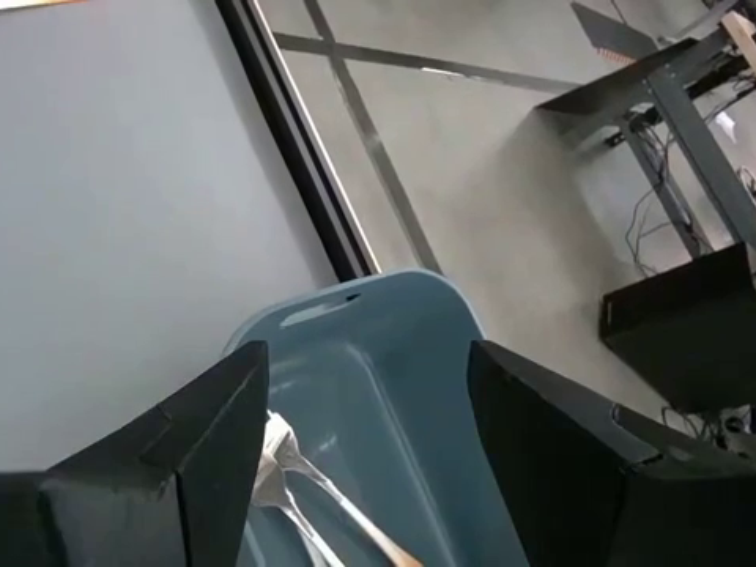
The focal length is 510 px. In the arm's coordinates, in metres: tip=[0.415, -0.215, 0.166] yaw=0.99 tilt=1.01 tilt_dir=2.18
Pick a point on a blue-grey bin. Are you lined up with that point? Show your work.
Blue-grey bin: at (383, 337)
Going straight down, the gripper lands at: (172, 476)
Gap right in the picture ≈ 0.097 m
Gap up in the picture ≈ 0.079 m
Picture right, in the arm's axes = (cos(yaw), sin(yaw)) = (cos(0.99), sin(0.99)) = (0.549, 0.836)
Picture up, in the arm's axes = (-sin(yaw), cos(yaw)) = (-0.836, 0.549)
Move = gap right × picture right + gap up × picture up = 0.097 × (0.549, 0.836) + 0.079 × (-0.836, 0.549) = (-0.013, 0.124) m
Target = tip + move = (0.415, -0.215) + (-0.013, 0.124) = (0.402, -0.091) m
Distance to move = √((-0.013)² + 0.124²) = 0.125 m
Lined up (within 0.02 m)? 0.125 ≥ 0.02, so no
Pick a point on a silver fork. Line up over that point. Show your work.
Silver fork: at (277, 446)
Going straight down, the gripper lands at: (172, 476)
Gap right in the picture ≈ 0.042 m
Gap up in the picture ≈ 0.016 m
Picture right, in the arm's axes = (cos(yaw), sin(yaw)) = (cos(0.99), sin(0.99)) = (0.549, 0.836)
Picture up, in the arm's axes = (-sin(yaw), cos(yaw)) = (-0.836, 0.549)
Move = gap right × picture right + gap up × picture up = 0.042 × (0.549, 0.836) + 0.016 × (-0.836, 0.549) = (0.010, 0.044) m
Target = tip + move = (0.415, -0.215) + (0.010, 0.044) = (0.425, -0.171) m
Distance to move = √(0.010² + 0.044²) = 0.045 m
Lined up to begin with (within 0.02 m)? 0.045 ≥ 0.02, so no
